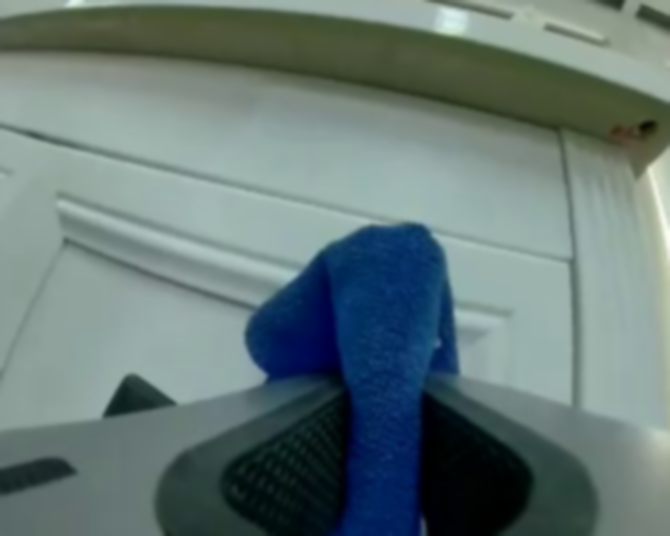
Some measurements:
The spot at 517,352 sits 12.2 cm from the camera.
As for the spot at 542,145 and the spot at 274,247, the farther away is the spot at 542,145.
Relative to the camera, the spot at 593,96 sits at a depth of 14.3 cm.
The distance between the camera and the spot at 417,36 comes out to 15.1 cm.
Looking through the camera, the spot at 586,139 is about 16.3 cm away.
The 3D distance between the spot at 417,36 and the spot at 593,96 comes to 11.1 cm.
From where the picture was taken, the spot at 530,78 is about 14.9 cm away.
